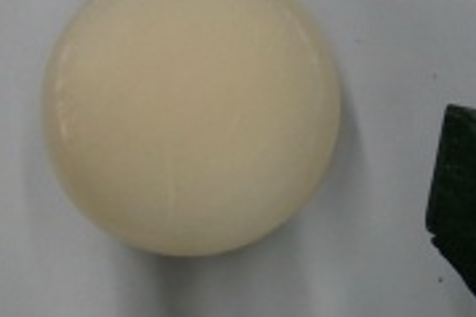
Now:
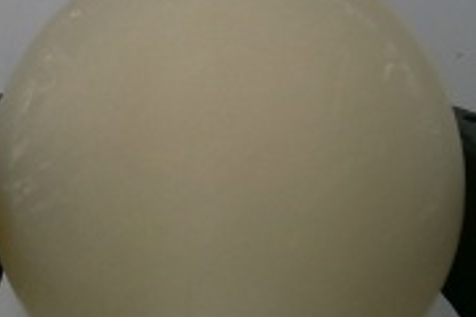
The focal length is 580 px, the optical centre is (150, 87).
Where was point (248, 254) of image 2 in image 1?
[203, 143]
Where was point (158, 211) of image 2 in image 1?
[146, 120]
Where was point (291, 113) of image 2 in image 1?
[226, 58]
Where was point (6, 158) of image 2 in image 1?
[51, 97]
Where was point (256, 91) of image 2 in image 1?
[204, 46]
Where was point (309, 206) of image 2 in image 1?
[240, 113]
